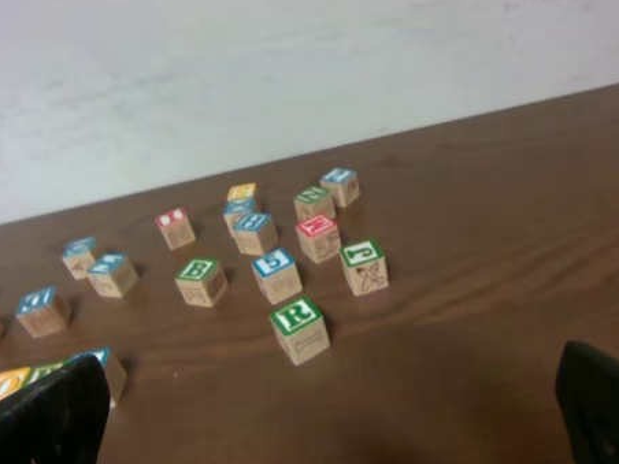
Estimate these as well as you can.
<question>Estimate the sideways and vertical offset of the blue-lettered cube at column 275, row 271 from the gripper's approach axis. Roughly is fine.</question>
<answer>Left: 4 cm; down: 11 cm</answer>
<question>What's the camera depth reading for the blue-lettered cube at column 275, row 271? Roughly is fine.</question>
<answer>~36 cm</answer>
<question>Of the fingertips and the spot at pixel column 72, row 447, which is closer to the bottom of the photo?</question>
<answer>The spot at pixel column 72, row 447</answer>
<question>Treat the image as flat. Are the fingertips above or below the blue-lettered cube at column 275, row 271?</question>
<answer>Below</answer>
